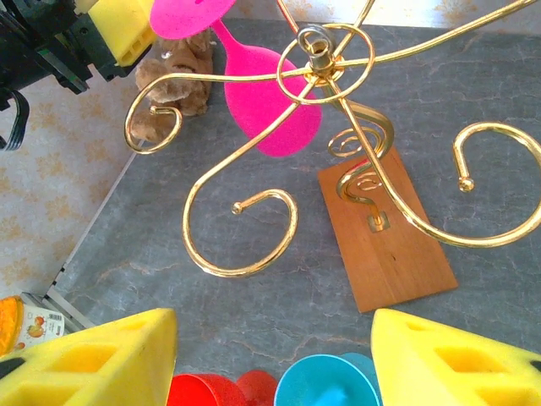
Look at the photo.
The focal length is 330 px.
- gap fingertips the rack hub at (x=317, y=63): 15 centimeters
- the pink bowl at (x=266, y=106) approach depth from the gripper tips: 24 centimeters
- planar end effector move to the pink bowl at (x=266, y=106): 1 centimeter left, 2 centimeters up
